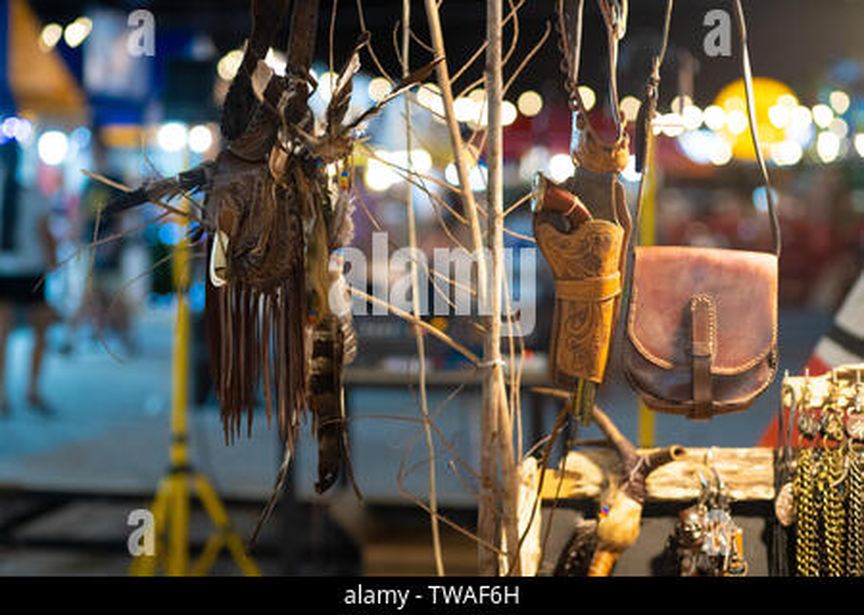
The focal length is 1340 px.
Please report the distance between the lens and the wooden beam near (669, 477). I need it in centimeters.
214.9 cm
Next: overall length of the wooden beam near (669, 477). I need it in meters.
0.363 m
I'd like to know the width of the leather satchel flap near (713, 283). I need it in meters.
0.212 m
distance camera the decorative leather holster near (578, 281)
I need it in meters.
1.876 m
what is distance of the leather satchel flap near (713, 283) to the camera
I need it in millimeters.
1949 mm
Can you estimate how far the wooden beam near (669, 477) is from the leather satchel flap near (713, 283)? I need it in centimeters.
36.8 cm
